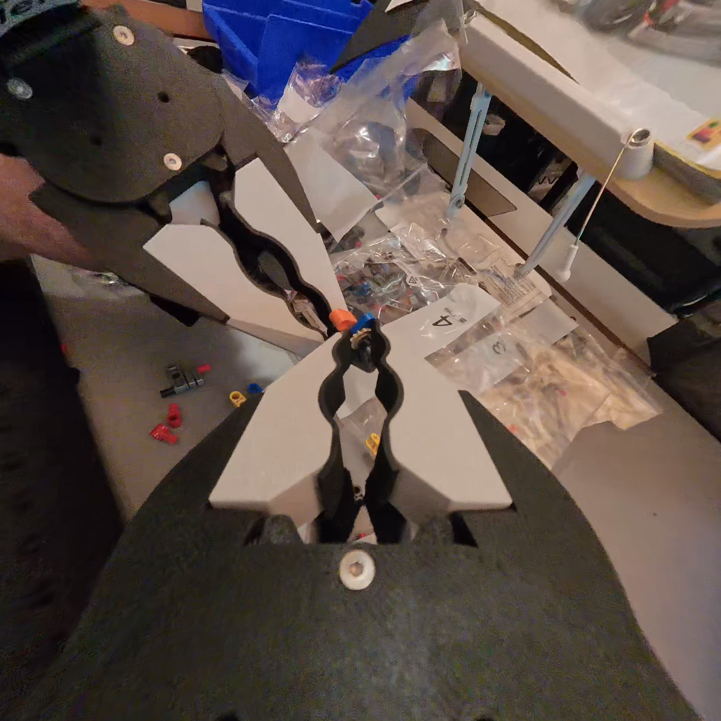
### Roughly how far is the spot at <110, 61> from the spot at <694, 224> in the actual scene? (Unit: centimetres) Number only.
31.8

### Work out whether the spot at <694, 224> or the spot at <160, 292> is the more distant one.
spot at <694, 224>

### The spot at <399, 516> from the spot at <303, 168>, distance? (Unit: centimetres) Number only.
23.8

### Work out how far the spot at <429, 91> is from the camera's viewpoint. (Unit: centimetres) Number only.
42.5

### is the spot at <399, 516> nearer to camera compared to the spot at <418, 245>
Yes.

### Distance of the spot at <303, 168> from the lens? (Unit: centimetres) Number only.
20.5

